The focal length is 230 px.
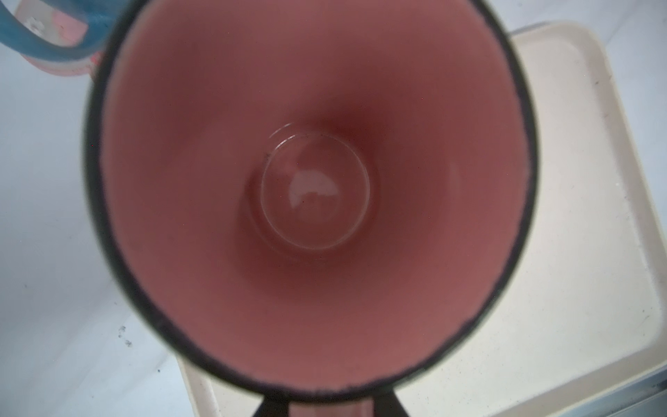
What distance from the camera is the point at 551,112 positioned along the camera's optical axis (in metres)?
0.193

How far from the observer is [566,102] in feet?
0.634

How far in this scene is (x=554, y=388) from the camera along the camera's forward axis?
18.9cm

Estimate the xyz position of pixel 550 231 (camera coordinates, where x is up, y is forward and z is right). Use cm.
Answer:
(-2.2, 19.2, 18.1)

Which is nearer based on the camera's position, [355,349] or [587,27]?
[355,349]

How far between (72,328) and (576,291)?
1.288 feet

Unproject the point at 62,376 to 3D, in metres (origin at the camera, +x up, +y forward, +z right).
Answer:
(-0.119, 0.171, -0.196)

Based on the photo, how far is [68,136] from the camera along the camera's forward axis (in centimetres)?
17.4

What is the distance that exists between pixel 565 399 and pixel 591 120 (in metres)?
0.212

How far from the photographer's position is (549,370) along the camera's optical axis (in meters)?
0.190

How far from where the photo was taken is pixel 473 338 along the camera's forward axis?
187 millimetres

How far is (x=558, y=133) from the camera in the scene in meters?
0.193

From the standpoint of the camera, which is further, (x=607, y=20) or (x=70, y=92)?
(x=607, y=20)

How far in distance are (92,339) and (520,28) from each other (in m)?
0.409

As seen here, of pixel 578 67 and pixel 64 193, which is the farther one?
pixel 578 67

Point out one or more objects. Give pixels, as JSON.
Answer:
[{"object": "pink mug", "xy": [313, 188]}]

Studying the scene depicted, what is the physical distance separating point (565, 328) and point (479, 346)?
7.4cm

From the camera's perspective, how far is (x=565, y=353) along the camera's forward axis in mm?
190
